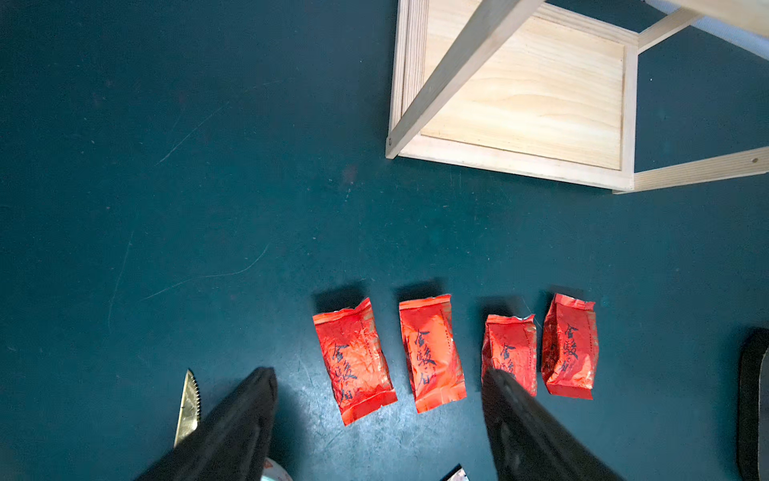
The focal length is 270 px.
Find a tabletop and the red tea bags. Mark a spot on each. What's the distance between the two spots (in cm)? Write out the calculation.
Tabletop: pixel (208, 208), depth: about 24.1 cm
Red tea bags: pixel (432, 354), depth: about 26.1 cm
Gap across the image: about 24.2 cm
Depth gap = 26.1 - 24.1 = 2.0 cm
Total distance = sqrt(gap across the image^2 + depth gap^2) = sqrt(24.2^2 + 2.0^2) = 24.3 cm
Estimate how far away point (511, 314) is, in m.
0.31
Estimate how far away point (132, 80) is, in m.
0.23
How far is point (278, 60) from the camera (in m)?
0.26
